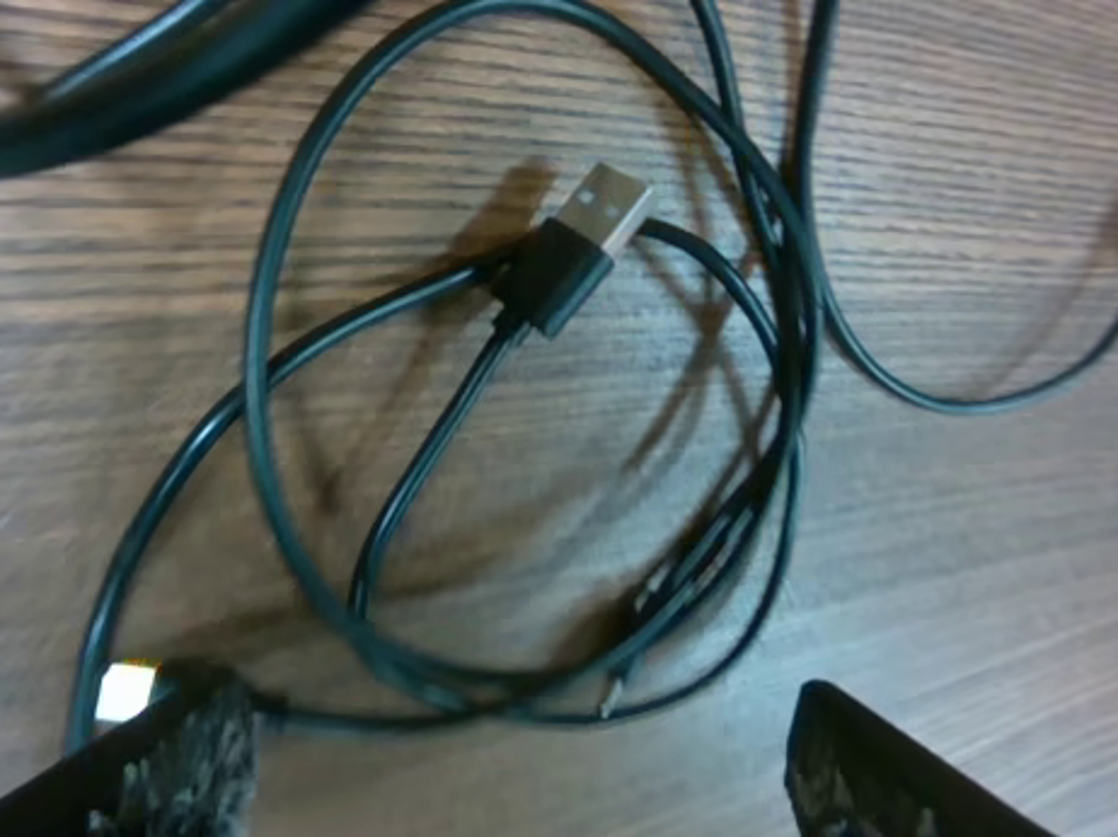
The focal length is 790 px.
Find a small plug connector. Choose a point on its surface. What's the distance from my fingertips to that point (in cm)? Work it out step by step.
Where the fingertips would meet: pixel (523, 715), depth ≈ 9.5 cm
Small plug connector: pixel (565, 262), depth ≈ 12.7 cm
Ahead = object depth − fingertip depth = 12.7 − 9.5 = 3.2 cm
Right of the fingertips ≈ 0.6 cm
Down from the fingertips ≈ -6.2 cm
Straight-line distance = √(ahead² + right² + down²) = √(3.2² + 0.6² + (-6.2)²) = 7.0 cm
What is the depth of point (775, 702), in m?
0.20
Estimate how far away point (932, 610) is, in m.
0.23
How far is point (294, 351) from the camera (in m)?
0.12
